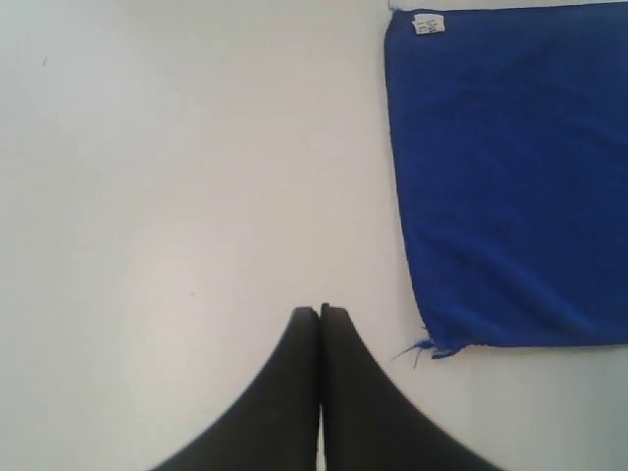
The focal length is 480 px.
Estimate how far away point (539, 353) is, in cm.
35.7
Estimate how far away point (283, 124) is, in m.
0.42
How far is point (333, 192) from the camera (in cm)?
40.0
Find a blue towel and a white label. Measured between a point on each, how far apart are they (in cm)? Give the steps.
Blue towel: at (508, 100), depth ~ 41.1 cm
White label: at (428, 24), depth ~ 44.2 cm
Difference in the image plane ~ 9.8 cm
Depth difference = 44.2 - 41.1 = 3.1 cm
Total distance = sqrt(difference in the image plane**2 + depth difference**2) = sqrt(9.8**2 + 3.1**2) = 10.3 cm
